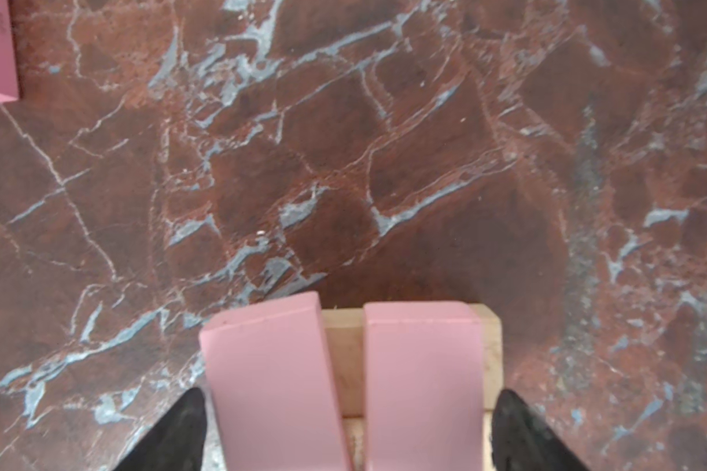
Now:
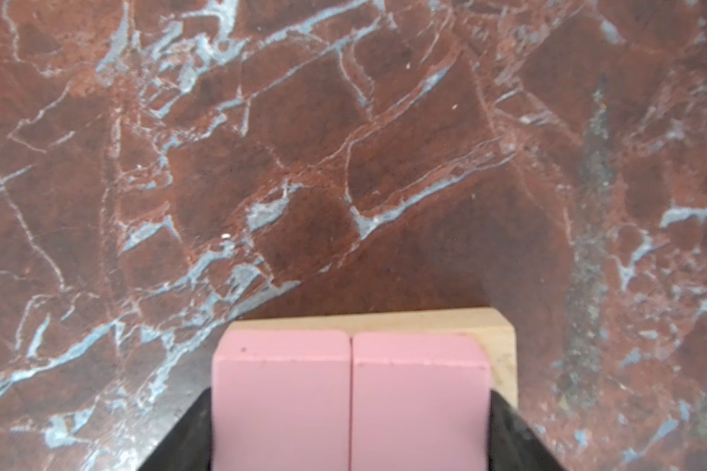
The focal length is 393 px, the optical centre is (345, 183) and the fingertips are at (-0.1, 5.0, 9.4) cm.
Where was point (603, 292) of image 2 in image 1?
[595, 284]
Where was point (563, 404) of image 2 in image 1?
[560, 385]
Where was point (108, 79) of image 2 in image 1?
[159, 93]
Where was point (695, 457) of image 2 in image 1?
[678, 434]
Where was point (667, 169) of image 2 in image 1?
[649, 175]
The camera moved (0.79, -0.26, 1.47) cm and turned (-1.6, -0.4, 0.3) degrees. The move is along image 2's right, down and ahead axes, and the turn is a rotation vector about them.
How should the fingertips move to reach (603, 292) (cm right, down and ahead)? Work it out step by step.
In image 1: (595, 284)
Lens distortion: small
Without the rotation = (595, 284) rotated by (1.6, 0.4, -0.3) degrees = (598, 271)
Parallax in y = 271 − 292 = -21 px
Pixels from centre = 271 − 183 = 88 px
Depth = (focal length × move down − pixels from centre × move ahead) / parallax = (393 × (-0.26) − 88 × 1.47) / (-21) = (-102.18 − 129.36) / (-21) = -231.54 / (-21) = 11.0 cm
Right of the camera ≈ 7.3 cm
Down from the camera ≈ 2.9 cm
From the fingertips = (right, down, depth) − fingertips = (7.3, 2.9, 11.0) − (-0.1, 5.0, 9.4) = (7.4, -2.1, 1.6) cm
Between the fingers? no
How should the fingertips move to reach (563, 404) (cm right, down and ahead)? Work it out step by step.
In image 1: (560, 385)
Lens distortion: small
Without the rotation = (560, 385) rotated by (1.6, 0.4, -0.3) degrees = (562, 371)
Parallax in y = 371 − 404 = -33 px
Pixels from centre = 371 − 183 = 188 px
Depth = (focal length × move down − pixels from centre × move ahead) / parallax = (393 × (-0.26) − 188 × 1.47) / (-33) = (-102.18 − 276.36) / (-33) = -378.54 / (-33) = 11.5 cm
Right of the camera ≈ 6.4 cm
Down from the camera ≈ 6.1 cm
From the fingertips = (right, down, depth) − fingertips = (6.4, 6.1, 11.5) − (-0.1, 5.0, 9.4) = (6.5, 1.1, 2.1) cm
Between the fingers? no
